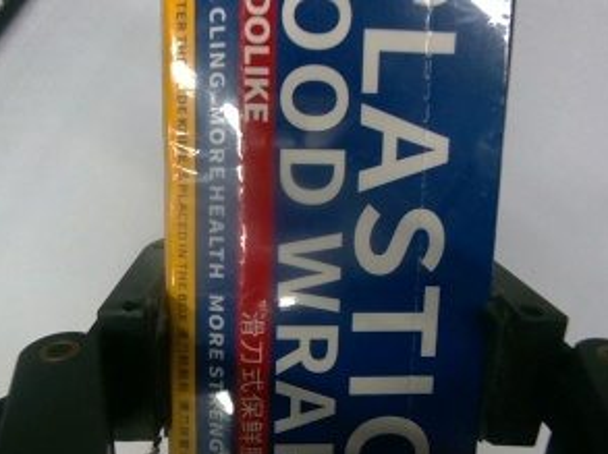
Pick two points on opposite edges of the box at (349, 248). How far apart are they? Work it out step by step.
Real size: about 4.7 cm
Opposite edges: (167, 248), (492, 248)
Size in the image = 492 - 167 = 325 px
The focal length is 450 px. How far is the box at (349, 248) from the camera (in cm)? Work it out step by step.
Distance from the camera = focal length * real size / size in the image = 450 * 4.7 / 325 = 6.5 cm
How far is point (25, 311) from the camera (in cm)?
23.4
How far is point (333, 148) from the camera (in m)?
0.060
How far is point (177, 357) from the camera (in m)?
0.069
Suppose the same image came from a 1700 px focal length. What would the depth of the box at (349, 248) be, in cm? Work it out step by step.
Distance from the camera = focal length * real size / size in the image = 1700 * 4.7 / 325 = 24.6 cm
